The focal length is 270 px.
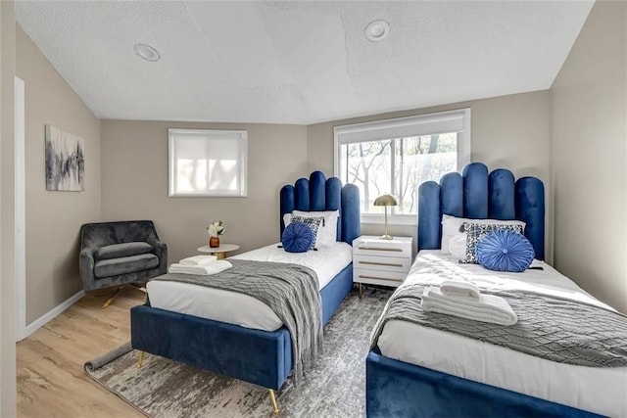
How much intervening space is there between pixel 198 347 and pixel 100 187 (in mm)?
3248

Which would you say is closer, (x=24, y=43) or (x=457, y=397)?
(x=457, y=397)

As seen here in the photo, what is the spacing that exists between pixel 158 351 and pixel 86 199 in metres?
2.69

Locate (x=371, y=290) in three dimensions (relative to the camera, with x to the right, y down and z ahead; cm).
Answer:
(73, 102, 337)

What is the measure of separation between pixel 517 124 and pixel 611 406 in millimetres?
2734

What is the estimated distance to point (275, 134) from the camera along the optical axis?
3.96 metres

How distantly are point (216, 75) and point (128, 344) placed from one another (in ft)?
9.11

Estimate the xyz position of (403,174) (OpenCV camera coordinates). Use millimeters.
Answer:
(1143, -437, 3434)

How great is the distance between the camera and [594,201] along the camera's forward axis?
1.97 metres

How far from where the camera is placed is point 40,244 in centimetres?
264

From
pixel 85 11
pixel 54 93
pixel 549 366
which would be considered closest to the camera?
pixel 549 366

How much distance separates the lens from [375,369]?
48.4 inches

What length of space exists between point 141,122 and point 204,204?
142 centimetres

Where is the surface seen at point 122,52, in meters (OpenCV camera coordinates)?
(-1.95, -1.60, 2.75)

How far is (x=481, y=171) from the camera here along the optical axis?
2779mm

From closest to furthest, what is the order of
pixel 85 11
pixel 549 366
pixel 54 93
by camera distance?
pixel 549 366 < pixel 85 11 < pixel 54 93

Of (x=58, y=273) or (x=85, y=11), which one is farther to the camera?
(x=58, y=273)

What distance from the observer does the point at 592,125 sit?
6.56 ft

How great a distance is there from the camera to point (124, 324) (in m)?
2.57

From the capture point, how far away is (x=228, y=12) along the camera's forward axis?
2.28m

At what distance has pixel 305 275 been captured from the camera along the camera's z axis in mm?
2006

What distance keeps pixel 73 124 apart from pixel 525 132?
199 inches

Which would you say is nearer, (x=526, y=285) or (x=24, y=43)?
(x=526, y=285)
